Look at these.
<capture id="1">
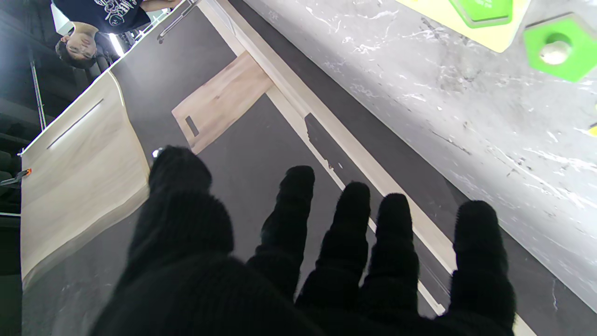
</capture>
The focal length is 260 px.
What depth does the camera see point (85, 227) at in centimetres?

about 63.6cm

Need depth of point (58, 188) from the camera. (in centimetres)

about 71.7cm

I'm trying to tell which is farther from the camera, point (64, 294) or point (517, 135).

point (64, 294)

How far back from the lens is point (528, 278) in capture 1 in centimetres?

about 37.4cm

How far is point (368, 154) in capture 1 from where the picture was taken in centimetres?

about 53.6cm

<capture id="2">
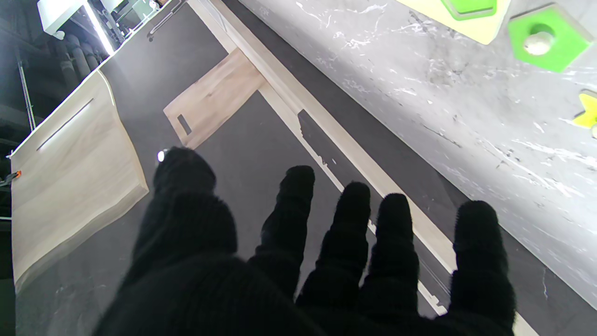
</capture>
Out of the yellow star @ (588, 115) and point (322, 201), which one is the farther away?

point (322, 201)

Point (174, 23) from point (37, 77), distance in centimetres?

about 286.0cm

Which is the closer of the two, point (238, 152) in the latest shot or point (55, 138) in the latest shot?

point (238, 152) in the latest shot

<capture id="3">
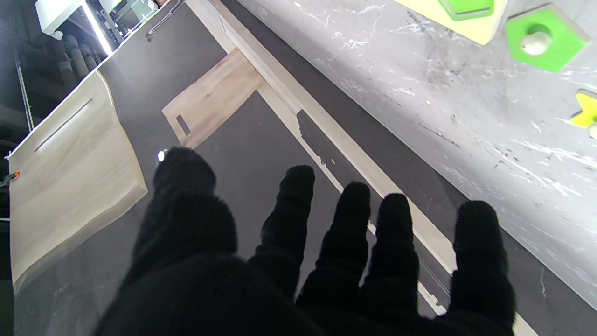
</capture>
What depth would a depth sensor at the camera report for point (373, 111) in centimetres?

about 47.3cm

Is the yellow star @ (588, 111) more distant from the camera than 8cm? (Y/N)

Y

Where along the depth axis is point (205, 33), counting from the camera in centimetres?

about 83.5cm

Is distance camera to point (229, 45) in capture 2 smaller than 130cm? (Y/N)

Y

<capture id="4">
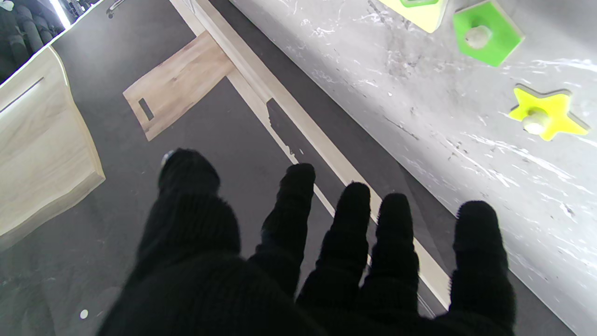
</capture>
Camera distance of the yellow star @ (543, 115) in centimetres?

about 15.8cm

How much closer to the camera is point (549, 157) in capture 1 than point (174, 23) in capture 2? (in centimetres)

69.9cm

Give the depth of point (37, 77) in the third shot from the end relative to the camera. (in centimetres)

about 258.5cm

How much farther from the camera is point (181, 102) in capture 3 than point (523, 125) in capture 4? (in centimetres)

59.0cm

